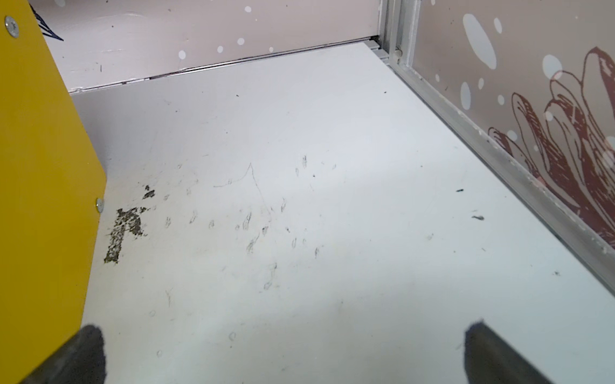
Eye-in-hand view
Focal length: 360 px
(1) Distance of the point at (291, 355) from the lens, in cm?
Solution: Around 21.0 cm.
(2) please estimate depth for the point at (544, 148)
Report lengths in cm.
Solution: That's 33.3 cm.
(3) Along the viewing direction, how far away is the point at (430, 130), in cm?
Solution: Roughly 33.5 cm.
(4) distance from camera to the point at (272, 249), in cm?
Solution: Close to 25.5 cm.
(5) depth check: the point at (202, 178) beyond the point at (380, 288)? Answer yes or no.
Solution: Yes
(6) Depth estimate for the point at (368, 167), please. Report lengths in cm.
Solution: It's about 30.6 cm away.
